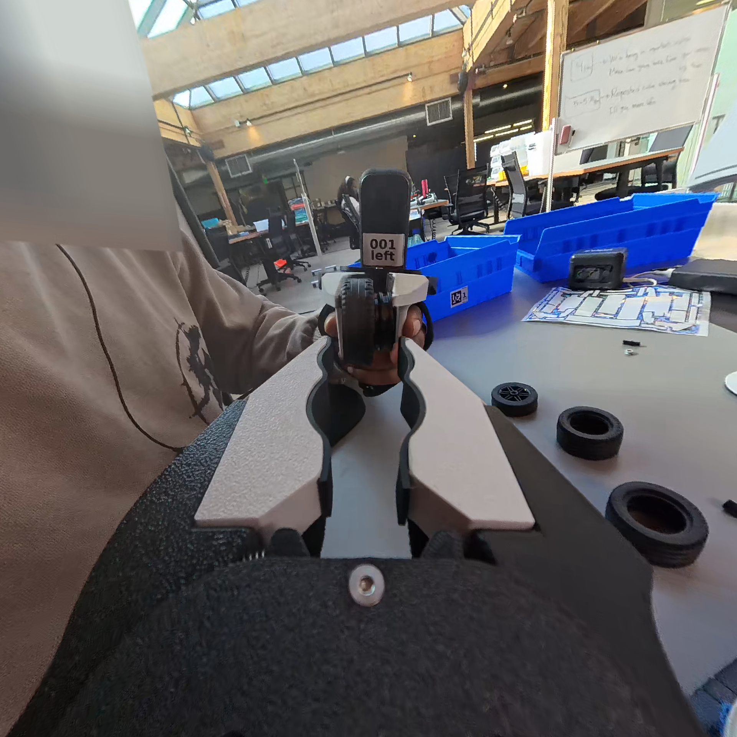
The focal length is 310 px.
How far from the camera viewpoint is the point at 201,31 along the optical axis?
13.424ft

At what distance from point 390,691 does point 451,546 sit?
0.078ft

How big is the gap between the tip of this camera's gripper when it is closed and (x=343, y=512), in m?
0.16

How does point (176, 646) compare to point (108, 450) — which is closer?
point (176, 646)

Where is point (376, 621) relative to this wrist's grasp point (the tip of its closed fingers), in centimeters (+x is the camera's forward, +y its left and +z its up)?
(-10.7, -0.1, -5.2)

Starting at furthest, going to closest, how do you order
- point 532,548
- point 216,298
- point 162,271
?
point 216,298 → point 162,271 → point 532,548

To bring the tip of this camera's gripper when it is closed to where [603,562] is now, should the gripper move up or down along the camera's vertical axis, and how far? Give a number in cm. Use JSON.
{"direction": "down", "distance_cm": 5.0}

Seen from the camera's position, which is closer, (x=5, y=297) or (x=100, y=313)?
(x=5, y=297)

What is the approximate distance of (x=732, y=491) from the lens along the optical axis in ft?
0.66

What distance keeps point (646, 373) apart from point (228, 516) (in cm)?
40.7

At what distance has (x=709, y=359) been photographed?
318mm

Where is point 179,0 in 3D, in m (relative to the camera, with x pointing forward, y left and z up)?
(4.256, 2.602, 5.065)

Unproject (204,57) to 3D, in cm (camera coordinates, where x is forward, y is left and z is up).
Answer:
(420.1, 222.4, 422.2)

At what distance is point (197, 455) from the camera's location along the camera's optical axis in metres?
0.08

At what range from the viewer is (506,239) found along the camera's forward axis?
1.907 feet

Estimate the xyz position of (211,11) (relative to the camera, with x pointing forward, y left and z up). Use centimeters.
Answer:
(454.3, 230.9, 524.8)

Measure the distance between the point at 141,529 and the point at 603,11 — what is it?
850.4 centimetres

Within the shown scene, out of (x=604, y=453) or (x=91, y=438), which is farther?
(x=604, y=453)

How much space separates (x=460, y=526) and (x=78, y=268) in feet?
0.95

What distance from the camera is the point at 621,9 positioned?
4838 millimetres

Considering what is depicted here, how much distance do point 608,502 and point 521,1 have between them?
7433 mm

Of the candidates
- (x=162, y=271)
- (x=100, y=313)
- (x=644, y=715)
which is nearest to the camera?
(x=644, y=715)

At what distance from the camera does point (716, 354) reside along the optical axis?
1.052ft

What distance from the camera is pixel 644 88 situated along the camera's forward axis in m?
2.14

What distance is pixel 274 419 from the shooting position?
0.286ft

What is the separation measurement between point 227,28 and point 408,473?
6321mm

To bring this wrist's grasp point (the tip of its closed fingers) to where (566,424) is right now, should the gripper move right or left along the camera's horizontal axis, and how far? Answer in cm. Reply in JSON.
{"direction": "right", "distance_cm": 16.0}
